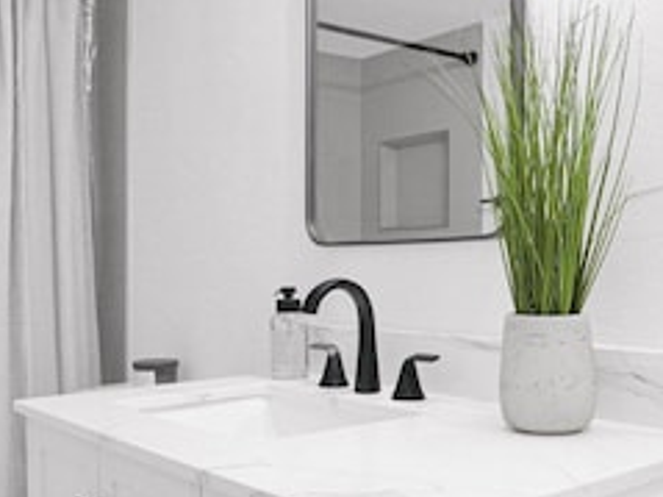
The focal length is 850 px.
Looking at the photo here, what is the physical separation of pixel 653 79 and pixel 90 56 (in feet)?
6.53

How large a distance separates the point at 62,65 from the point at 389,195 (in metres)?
1.42

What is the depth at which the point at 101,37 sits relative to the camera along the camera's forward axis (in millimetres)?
2835

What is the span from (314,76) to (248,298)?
560 mm

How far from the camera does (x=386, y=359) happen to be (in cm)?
161

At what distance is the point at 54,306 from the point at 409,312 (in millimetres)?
1381

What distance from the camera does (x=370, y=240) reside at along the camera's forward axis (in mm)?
1690

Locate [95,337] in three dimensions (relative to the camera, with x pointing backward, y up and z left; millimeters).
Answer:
(-2643, -276, 715)

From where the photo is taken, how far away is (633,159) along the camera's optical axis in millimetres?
1230

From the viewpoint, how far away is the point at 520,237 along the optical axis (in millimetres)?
1172

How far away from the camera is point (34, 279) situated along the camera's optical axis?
2.53 metres

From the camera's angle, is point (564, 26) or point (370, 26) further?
point (370, 26)

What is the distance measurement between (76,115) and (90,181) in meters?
0.21

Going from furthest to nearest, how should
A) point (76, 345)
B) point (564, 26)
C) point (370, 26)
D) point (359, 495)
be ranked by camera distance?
point (76, 345), point (370, 26), point (564, 26), point (359, 495)

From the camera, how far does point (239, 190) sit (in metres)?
2.09

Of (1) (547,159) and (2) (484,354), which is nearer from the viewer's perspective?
(1) (547,159)

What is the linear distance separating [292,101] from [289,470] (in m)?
1.12

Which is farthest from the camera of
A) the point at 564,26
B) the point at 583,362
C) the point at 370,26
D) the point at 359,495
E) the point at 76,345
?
the point at 76,345

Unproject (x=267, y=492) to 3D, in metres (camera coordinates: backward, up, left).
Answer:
(-0.88, -0.25, 0.06)

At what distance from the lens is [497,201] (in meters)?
1.21

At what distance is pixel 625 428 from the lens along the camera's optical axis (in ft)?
3.83

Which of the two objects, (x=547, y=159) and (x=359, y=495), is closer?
(x=359, y=495)

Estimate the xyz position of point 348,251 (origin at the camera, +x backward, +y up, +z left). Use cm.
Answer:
(-176, -1, -4)
